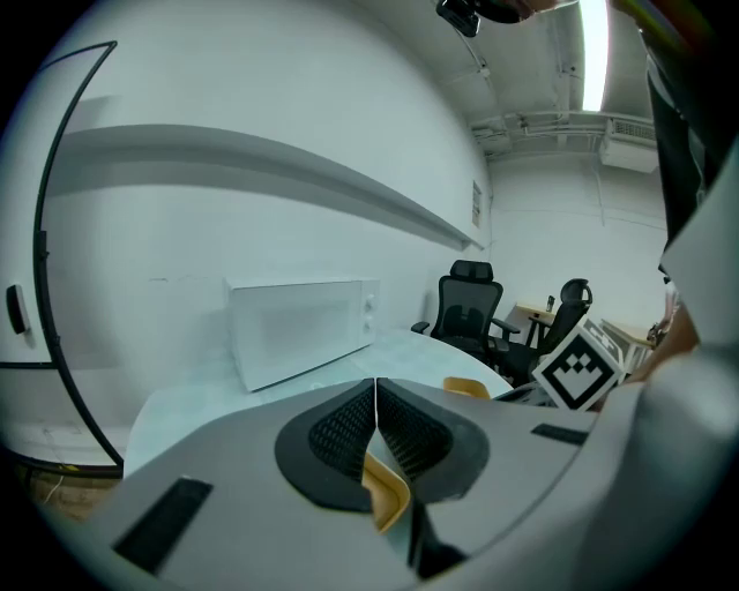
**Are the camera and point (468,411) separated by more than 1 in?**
yes

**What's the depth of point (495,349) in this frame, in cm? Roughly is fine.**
89 cm

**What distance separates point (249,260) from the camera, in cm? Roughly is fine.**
61 cm

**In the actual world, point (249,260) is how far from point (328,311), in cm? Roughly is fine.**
44 cm

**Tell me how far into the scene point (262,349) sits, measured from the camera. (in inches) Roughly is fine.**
13 in

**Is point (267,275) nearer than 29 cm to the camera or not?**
no

